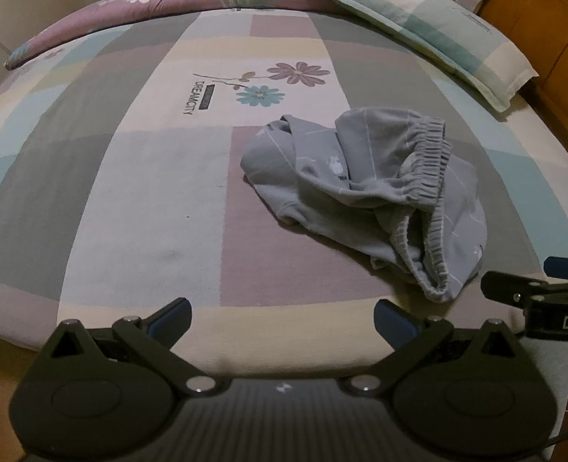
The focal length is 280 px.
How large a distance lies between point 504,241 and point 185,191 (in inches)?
15.49

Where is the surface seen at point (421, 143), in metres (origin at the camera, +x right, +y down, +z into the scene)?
(0.110, -0.070, 0.200)

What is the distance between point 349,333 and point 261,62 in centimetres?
48.1

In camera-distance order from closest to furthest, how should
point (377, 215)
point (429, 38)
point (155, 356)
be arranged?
point (155, 356) < point (377, 215) < point (429, 38)

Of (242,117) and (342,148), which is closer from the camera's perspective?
(342,148)

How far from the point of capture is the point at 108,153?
0.31 m

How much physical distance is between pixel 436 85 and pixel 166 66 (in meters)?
0.56

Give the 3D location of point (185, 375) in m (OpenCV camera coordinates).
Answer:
(-0.025, 0.037, 0.062)

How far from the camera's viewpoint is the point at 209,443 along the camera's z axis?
40 mm

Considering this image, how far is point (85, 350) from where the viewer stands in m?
0.06

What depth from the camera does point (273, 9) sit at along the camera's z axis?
2.298 ft

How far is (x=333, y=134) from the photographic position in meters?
0.28

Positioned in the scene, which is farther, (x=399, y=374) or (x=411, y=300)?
(x=411, y=300)

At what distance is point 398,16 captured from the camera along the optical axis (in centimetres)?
55.1

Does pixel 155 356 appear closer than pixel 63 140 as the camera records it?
Yes

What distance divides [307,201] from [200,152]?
0.16m

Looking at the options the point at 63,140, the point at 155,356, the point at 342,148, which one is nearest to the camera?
the point at 155,356

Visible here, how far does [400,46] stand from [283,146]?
0.62m

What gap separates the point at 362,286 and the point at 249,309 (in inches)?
3.99

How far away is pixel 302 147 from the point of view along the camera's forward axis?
25.3cm

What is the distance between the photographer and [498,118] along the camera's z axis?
1.528 feet

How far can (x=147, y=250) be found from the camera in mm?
247

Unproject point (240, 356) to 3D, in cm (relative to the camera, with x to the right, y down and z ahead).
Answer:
(-3.4, 9.9, 20.5)
